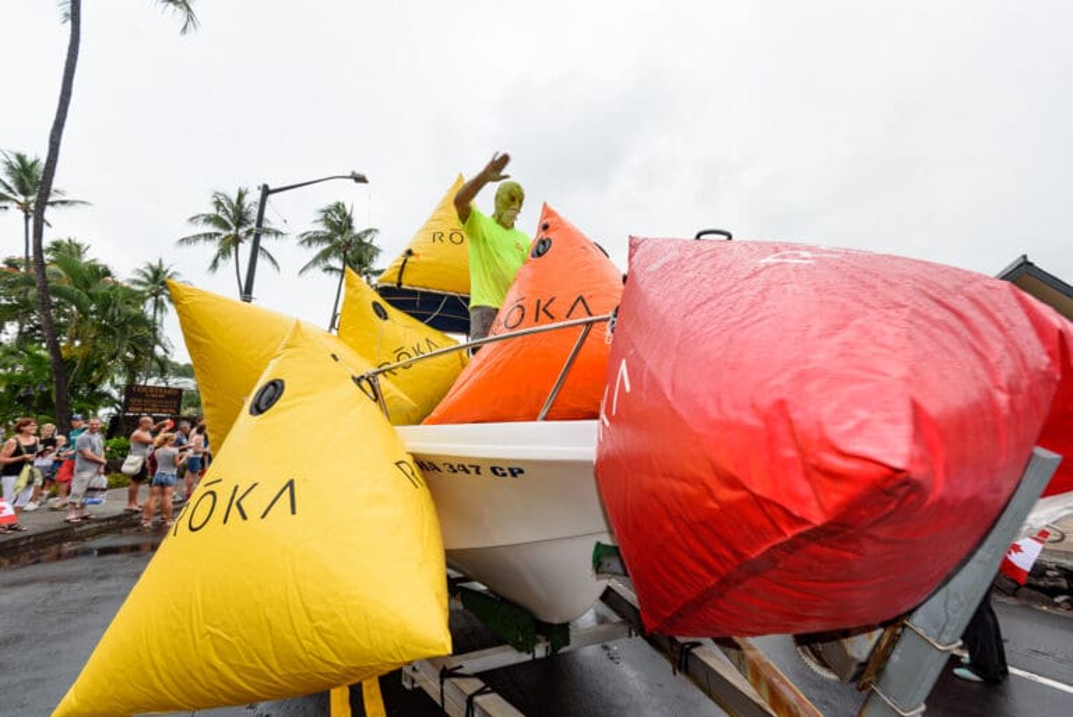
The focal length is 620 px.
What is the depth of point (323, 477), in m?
2.556
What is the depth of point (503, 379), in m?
3.330
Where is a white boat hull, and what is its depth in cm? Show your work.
Position in the image: (519, 508)
Edge pixels: (454, 426), (591, 605)
Size in pixels = sqrt((591 - 454)^2 + (605 - 426)^2) = 225 px
True size ≈ 108.1 cm
Distance from the camera = focal length * true size / size in pixels = 620 * 108.1 / 225 = 297.9 cm
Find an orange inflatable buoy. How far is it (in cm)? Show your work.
Position in the image: (542, 355)
Edge pixels: (495, 419), (593, 243)
Size in pixels = sqrt((593 - 495)^2 + (419 - 243)^2) = 201 px
True size ≈ 110.8 cm
Distance from the camera = focal length * true size / size in pixels = 620 * 110.8 / 201 = 341.8 cm
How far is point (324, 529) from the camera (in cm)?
237.5
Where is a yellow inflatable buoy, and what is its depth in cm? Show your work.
Position in the image: (243, 354)
Edge pixels: (179, 323), (422, 415)
Size in pixels = sqrt((422 - 179)^2 + (415 - 323)^2) = 260 px
True size ≈ 172.2 cm
Distance from the camera = focal length * true size / size in pixels = 620 * 172.2 / 260 = 410.6 cm
